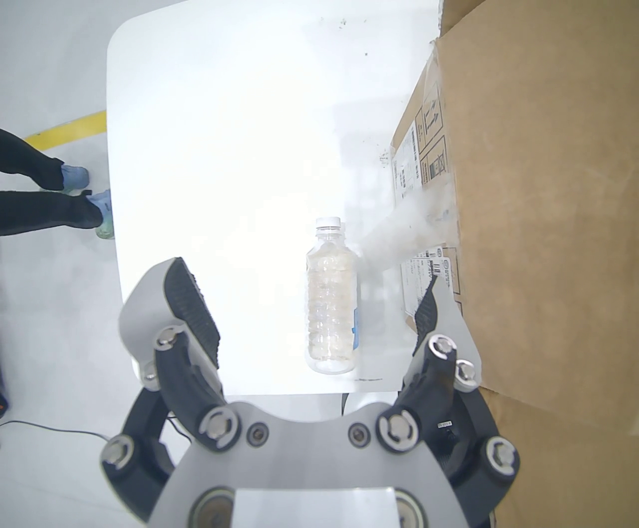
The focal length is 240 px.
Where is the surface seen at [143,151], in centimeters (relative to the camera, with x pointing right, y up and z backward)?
(-24.6, 16.7, -33.7)

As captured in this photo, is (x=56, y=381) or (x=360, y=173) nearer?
(x=360, y=173)

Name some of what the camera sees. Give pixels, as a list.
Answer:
- clear plastic bottle (331, 304)

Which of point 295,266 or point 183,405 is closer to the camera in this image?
point 183,405

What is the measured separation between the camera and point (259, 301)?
0.33 metres

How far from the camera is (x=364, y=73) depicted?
302 millimetres

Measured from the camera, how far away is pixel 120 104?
1.102ft

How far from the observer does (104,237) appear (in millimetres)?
1010

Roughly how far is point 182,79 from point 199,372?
0.42m

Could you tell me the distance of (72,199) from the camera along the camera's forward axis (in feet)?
2.76

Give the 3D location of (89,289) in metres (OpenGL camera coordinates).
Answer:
(-1.032, -0.112, -1.056)

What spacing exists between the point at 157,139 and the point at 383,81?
32.4 cm

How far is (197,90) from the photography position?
324 mm

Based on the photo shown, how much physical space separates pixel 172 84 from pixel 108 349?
1.23 metres

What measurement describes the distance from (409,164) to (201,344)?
252mm

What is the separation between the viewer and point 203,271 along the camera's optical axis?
1.113ft

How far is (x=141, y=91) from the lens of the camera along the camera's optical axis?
332 mm

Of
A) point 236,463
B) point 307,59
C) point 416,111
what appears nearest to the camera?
point 236,463
